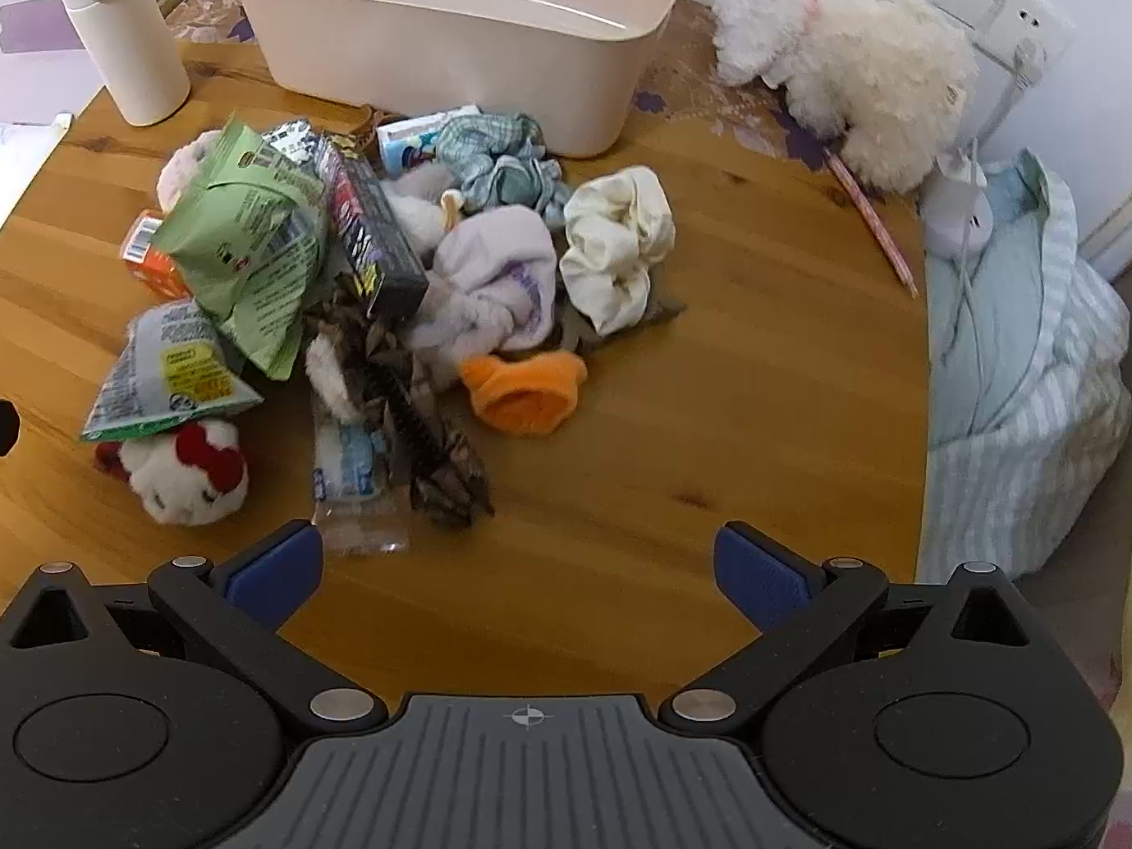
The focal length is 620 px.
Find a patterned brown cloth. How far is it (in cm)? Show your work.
Position in the image: (433, 458)
Endpoints: (328, 299), (470, 524)
Size in pixels = sqrt((470 - 328)^2 + (524 - 299)^2) = 266 px
Real size: about 12.8 cm
Distance = focal length * real size / size in pixels = 620 * 12.8 / 266 = 29.8 cm
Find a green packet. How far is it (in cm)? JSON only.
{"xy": [245, 231], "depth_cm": 25.3}
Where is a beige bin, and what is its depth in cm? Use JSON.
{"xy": [401, 10], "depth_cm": 29.9}
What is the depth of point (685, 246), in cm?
38.6
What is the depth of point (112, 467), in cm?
30.0
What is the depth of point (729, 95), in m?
0.450
